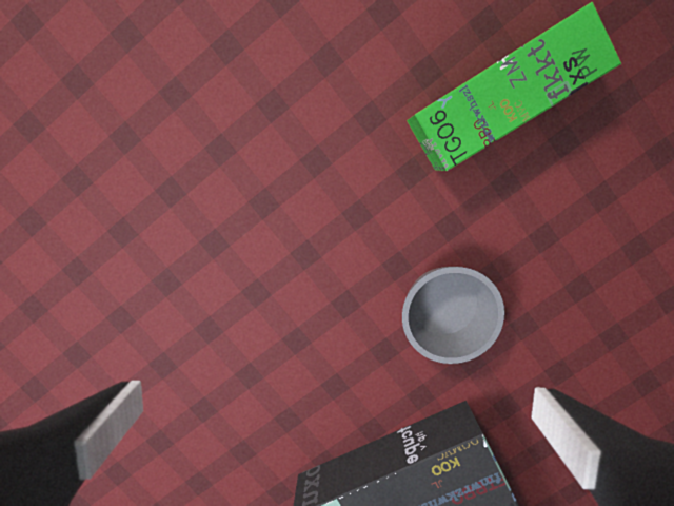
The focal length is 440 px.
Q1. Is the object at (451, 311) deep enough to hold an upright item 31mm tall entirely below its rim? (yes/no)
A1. no

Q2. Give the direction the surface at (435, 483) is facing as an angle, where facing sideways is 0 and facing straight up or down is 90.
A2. 90 deg

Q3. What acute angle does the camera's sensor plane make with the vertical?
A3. 78 deg

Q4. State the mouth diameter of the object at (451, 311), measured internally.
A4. 46mm

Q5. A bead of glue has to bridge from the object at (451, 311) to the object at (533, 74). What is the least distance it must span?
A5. 48mm

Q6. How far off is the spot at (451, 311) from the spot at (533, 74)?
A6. 126mm

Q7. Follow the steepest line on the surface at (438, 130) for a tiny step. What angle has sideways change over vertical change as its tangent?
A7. 90 deg

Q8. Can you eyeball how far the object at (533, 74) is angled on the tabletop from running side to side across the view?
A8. 32 deg

